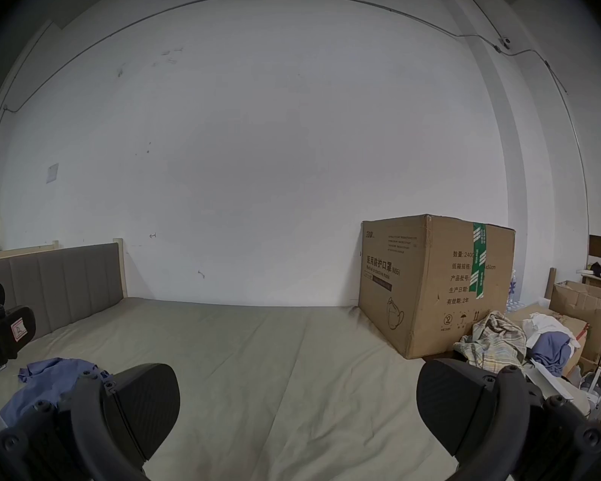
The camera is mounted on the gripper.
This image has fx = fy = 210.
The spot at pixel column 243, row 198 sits 45.3 inches from the camera.
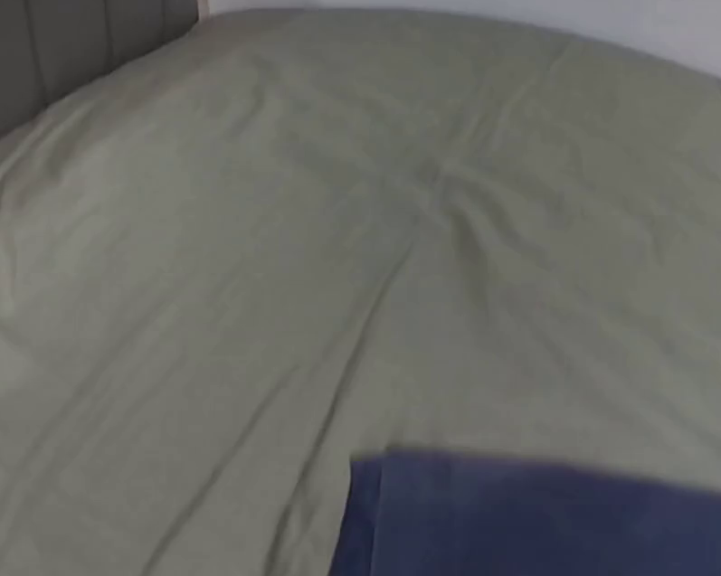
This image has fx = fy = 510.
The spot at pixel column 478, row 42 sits 28.8 inches from the camera.
